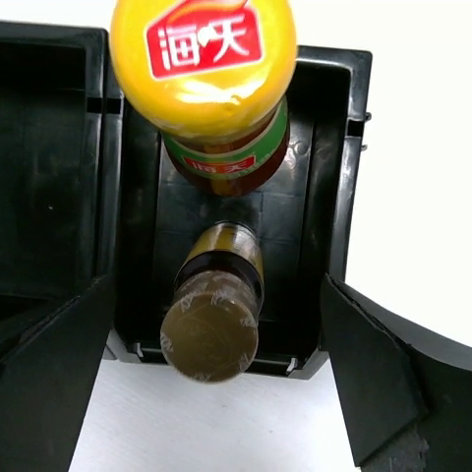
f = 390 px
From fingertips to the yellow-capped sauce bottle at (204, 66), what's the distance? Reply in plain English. Measured from the fingertips, the yellow-capped sauce bottle at (204, 66) is 97 mm away.
